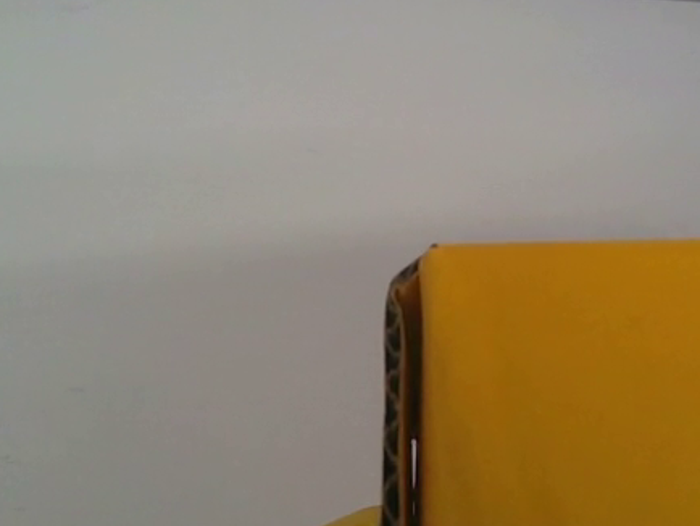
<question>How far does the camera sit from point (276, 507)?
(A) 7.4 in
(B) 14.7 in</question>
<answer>(A) 7.4 in</answer>
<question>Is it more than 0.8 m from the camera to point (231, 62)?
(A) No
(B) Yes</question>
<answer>(A) No</answer>
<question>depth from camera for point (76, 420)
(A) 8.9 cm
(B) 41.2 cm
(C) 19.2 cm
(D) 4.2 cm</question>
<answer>(C) 19.2 cm</answer>
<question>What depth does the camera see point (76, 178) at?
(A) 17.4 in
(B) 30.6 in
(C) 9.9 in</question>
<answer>(C) 9.9 in</answer>
